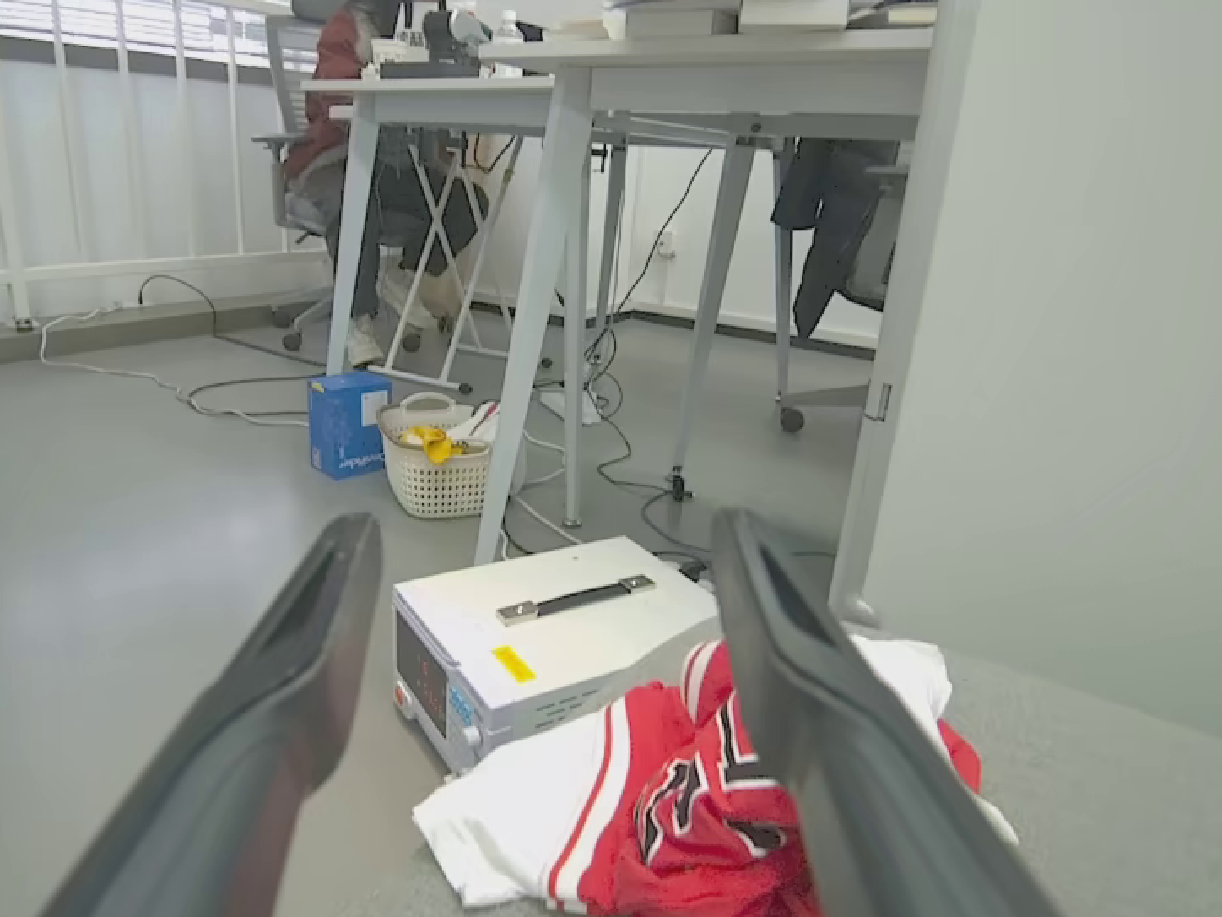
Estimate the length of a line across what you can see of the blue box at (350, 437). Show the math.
True size: about 19.2 cm
Edge pixels: (350, 372), (350, 477)
Size in the image = 477 - 372 = 105 px
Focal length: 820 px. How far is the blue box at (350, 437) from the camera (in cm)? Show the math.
Depth = focal length * true size / size in the image = 820 * 19.2 / 105 = 149.9 cm
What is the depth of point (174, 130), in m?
2.41
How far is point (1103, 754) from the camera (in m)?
0.37
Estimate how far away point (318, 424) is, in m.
1.50
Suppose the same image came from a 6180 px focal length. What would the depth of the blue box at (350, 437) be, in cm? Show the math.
Depth = focal length * true size / size in the image = 6180 * 19.2 / 105 = 1130.1 cm
